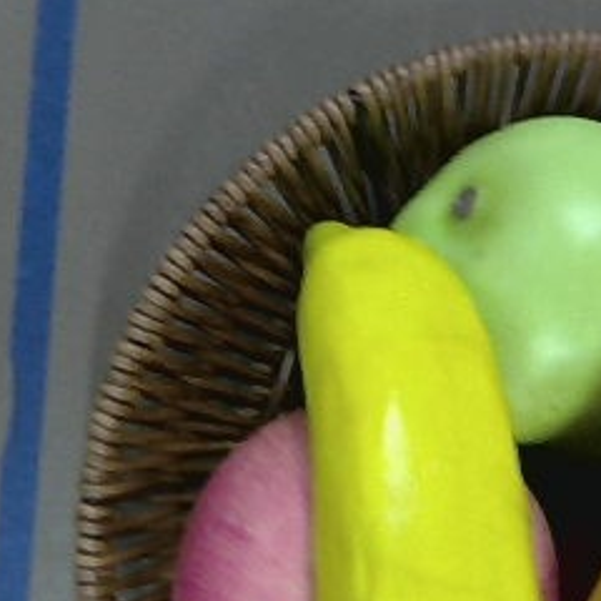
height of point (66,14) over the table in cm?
approx. 0.0 cm
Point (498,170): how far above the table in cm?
approx. 8.4 cm
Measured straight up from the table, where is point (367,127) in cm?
approx. 5.8 cm
